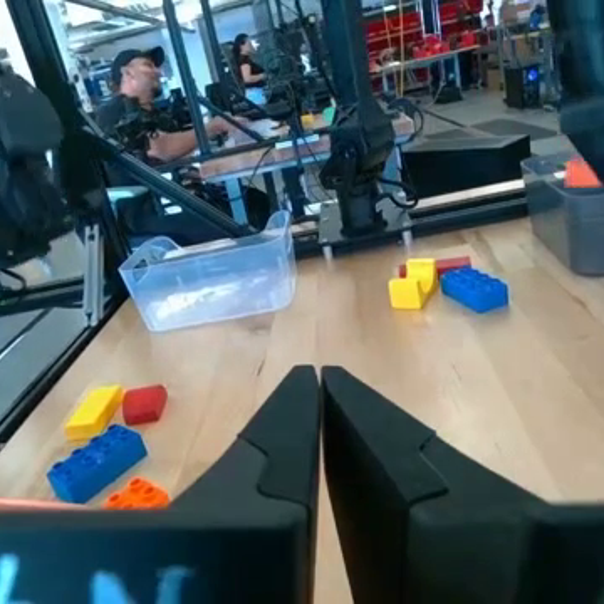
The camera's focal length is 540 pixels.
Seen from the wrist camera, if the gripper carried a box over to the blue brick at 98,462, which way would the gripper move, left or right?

left

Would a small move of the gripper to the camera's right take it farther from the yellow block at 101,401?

yes

